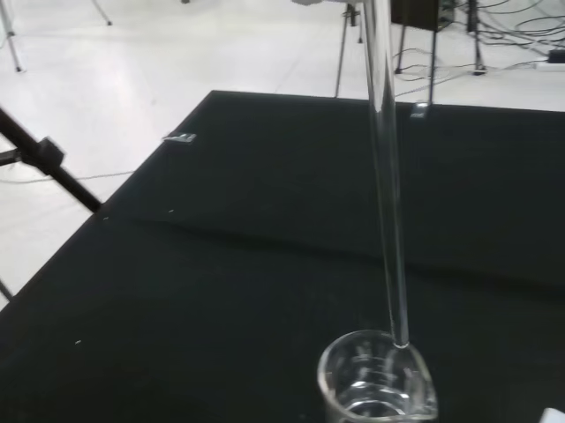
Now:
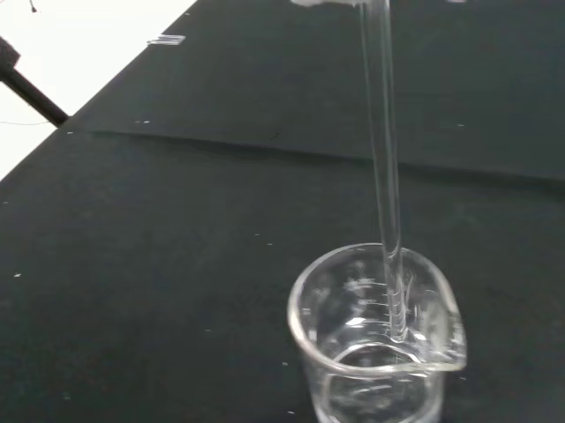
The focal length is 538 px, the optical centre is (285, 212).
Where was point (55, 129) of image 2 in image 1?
[91, 214]
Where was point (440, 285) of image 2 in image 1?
[418, 362]
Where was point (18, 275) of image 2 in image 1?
[78, 342]
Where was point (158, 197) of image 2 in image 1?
[187, 279]
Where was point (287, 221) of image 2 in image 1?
[295, 301]
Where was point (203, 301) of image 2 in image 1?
[233, 367]
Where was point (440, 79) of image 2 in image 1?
[409, 183]
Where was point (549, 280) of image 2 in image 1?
[494, 351]
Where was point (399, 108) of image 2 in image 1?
[378, 207]
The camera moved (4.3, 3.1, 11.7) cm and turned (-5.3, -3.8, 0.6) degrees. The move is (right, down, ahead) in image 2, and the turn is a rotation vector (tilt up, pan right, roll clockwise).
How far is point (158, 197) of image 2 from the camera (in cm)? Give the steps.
In image 1: (187, 279)
Lens distortion: small
Without the rotation = (187, 279) rotated by (5.3, 3.8, -0.6) degrees = (225, 229)
Parallax in x = 225 - 158 = 67 px
Pixels from centre = 225 - 285 = -60 px
Depth = (focal length * move right - pixels from centre * move ahead) / parallax = (538 * 4.3 - (-60) * 11.7) / 67 = (2313.4 - (-702)) / 67 = 3015.4 / 67 = 45.0 cm
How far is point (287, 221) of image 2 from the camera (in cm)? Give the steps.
In image 1: (295, 301)
Lens distortion: small
Without the rotation = (295, 301) rotated by (5.3, 3.8, -0.6) degrees = (331, 250)
Parallax in x = 331 - 287 = 44 px
Pixels from centre = 331 - 285 = 46 px
Depth = (focal length * move right - pixels from centre * move ahead) / parallax = (538 * 4.3 - 46 * 11.7) / 44 = (2313.4 - 538.2) / 44 = 1775.2 / 44 = 40.3 cm
